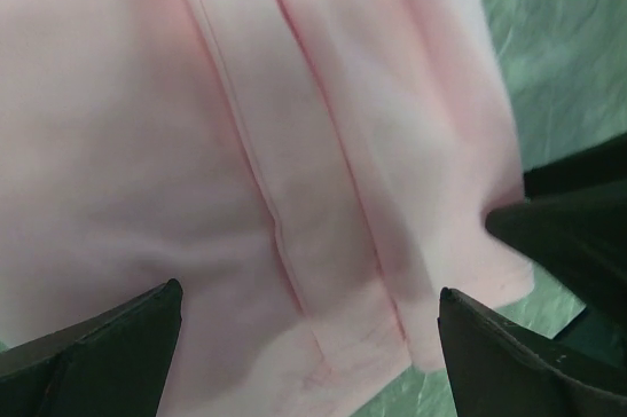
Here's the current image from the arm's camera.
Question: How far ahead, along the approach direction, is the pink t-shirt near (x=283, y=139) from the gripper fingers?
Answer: Around 4.7 cm

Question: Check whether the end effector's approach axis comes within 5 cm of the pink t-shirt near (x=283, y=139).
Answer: Yes

